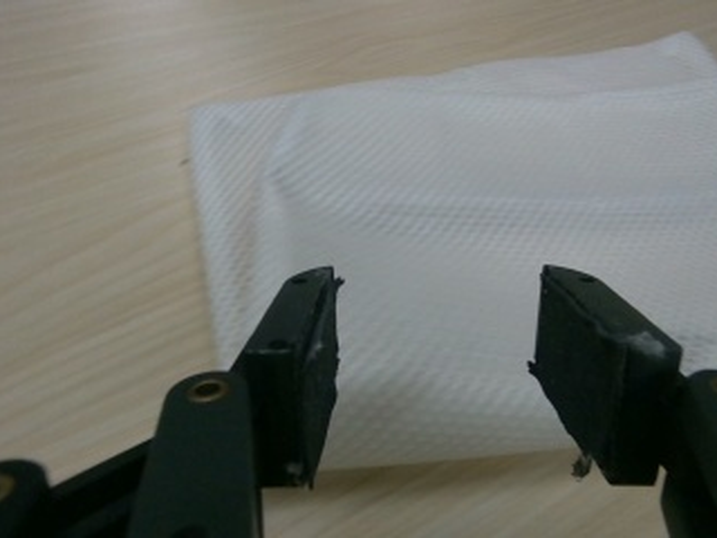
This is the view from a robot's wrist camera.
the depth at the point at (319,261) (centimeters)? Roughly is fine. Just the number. 20
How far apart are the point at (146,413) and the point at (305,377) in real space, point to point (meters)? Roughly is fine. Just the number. 0.12
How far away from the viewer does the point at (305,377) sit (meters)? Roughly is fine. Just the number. 0.08
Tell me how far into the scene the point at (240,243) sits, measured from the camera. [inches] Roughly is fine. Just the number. 8
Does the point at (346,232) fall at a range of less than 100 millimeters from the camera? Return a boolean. false
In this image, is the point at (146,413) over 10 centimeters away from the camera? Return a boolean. true
